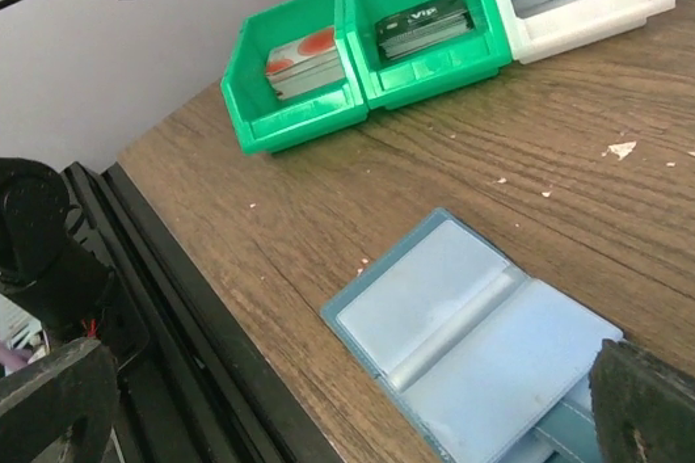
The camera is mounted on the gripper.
TCP approach offset of the blue-teal bifold card holder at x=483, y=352 ... 4.9 inches.
the blue-teal bifold card holder sideways distance from gripper ... 2.6 inches to the right.
